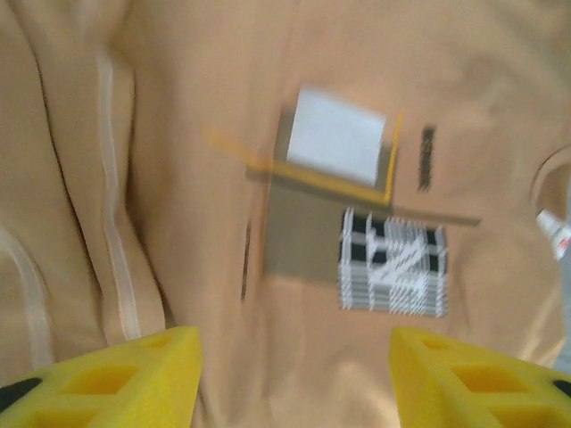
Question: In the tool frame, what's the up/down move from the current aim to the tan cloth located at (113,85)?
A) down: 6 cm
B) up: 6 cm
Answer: B)

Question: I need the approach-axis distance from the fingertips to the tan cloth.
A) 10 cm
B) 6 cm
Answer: A)

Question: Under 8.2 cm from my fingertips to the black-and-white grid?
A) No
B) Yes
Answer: A)

